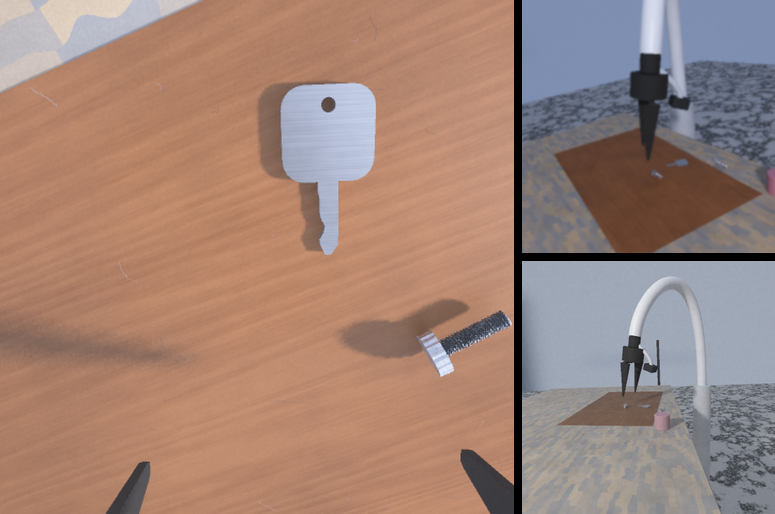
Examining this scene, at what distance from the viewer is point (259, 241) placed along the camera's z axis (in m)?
0.132

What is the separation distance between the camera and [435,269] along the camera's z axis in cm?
13.5

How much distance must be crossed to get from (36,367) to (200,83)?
0.348ft

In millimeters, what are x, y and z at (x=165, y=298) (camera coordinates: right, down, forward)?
(-29, 13, 138)

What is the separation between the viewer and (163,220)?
0.426ft

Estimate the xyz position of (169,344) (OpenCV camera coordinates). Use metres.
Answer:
(-0.029, 0.029, 0.143)

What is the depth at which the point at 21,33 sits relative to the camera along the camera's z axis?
11.4 centimetres

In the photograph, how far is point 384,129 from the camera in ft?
0.399

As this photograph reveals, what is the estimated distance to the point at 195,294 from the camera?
0.138 m

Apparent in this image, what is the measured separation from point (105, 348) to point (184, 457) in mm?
52

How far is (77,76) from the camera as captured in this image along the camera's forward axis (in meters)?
0.117

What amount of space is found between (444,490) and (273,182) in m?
0.138

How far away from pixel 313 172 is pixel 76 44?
0.072 m

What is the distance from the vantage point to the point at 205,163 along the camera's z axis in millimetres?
124

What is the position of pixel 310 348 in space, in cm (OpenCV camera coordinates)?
(1.8, 3.1, 14.4)

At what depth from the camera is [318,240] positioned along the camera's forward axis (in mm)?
132
